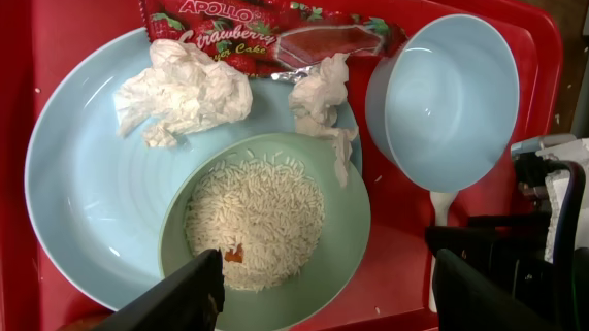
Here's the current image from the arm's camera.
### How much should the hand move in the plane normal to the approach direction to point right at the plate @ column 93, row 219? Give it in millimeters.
left: 134 mm; down: 46 mm

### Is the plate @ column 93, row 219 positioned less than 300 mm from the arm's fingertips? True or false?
true

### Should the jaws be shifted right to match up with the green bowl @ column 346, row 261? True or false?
true

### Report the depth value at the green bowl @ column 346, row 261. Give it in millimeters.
218 mm

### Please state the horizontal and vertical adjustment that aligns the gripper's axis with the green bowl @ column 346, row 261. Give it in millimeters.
right: 11 mm; down: 90 mm

